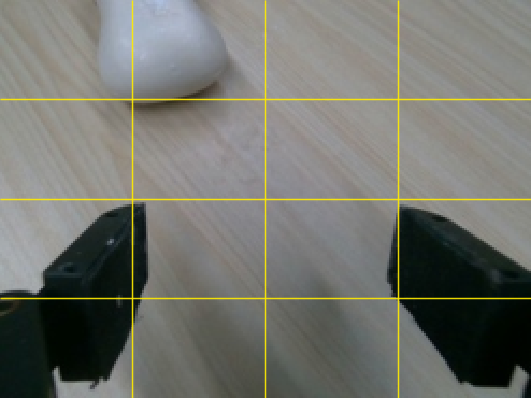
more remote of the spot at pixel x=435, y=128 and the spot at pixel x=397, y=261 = spot at pixel x=435, y=128
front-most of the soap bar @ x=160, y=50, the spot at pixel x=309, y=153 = soap bar @ x=160, y=50
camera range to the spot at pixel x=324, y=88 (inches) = 6.5
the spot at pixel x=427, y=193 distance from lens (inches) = 5.9
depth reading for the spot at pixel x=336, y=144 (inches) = 6.1
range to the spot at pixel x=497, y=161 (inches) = 6.3
